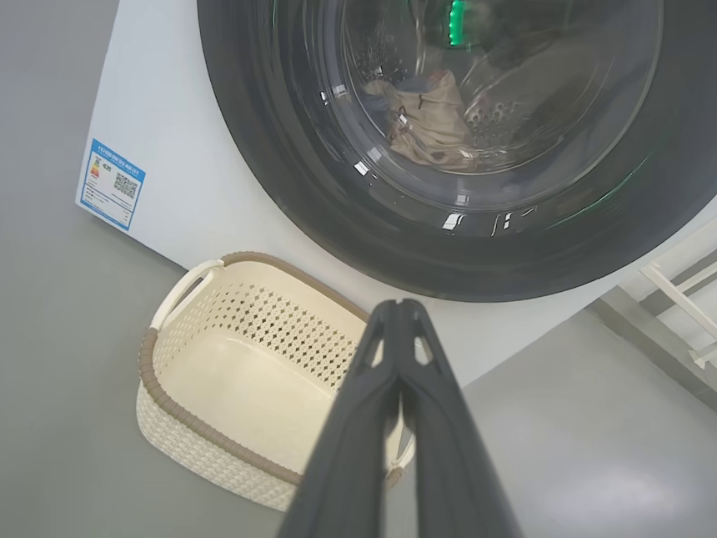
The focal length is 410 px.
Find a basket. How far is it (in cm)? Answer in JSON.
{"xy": [253, 333], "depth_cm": 57.2}
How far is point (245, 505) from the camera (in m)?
0.446
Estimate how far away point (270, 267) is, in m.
0.512
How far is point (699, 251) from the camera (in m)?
1.491
